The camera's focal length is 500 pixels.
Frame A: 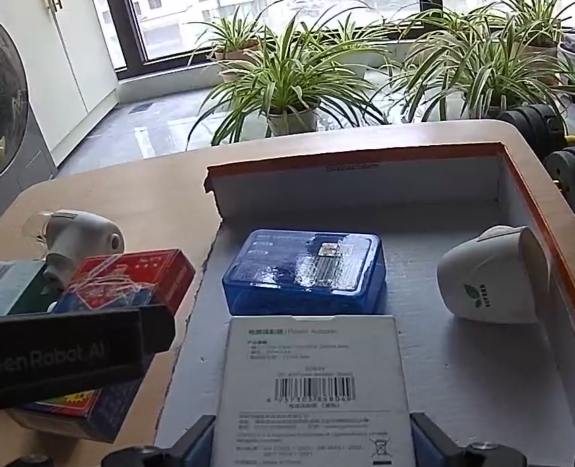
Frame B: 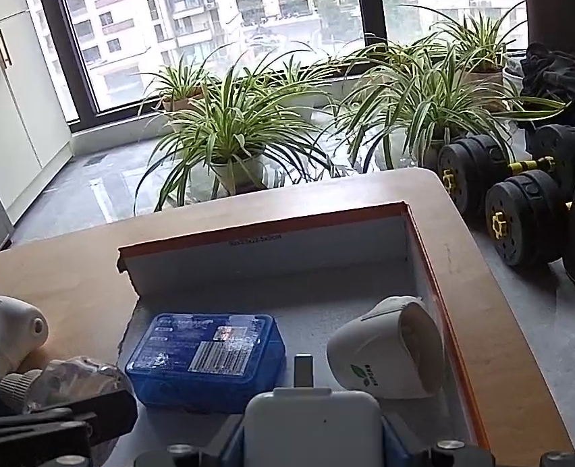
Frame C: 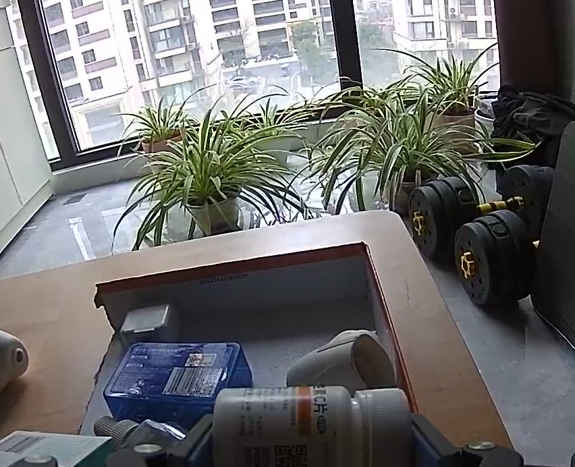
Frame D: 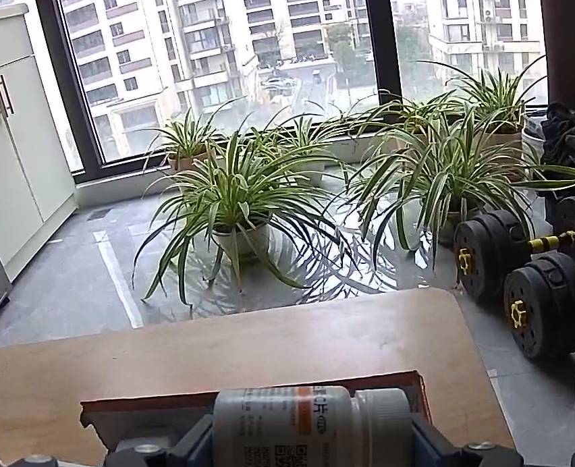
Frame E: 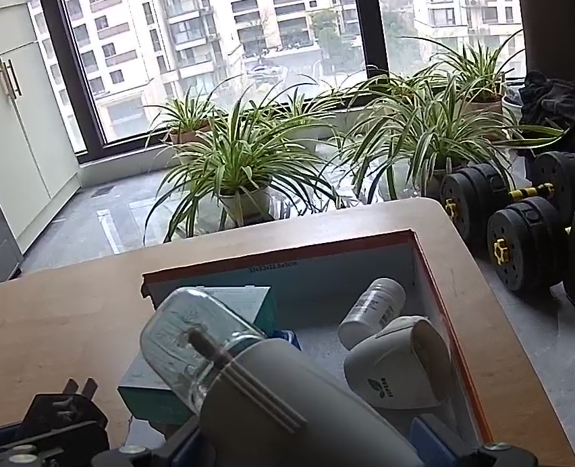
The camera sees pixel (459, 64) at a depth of 60.3 in.
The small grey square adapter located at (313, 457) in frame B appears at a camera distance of 4.3 in.
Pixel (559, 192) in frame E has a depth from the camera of 39.7 in.
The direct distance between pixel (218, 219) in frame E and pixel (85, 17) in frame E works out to 44.6 in.
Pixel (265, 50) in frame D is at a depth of 66.6 in.
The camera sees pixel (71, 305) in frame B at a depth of 16.1 in.
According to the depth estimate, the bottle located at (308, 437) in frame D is 4.3 in from the camera.
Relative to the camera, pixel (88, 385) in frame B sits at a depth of 7.0 in.
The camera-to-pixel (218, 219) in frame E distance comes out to 50.9 in.
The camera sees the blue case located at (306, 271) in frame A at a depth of 10.9 in.
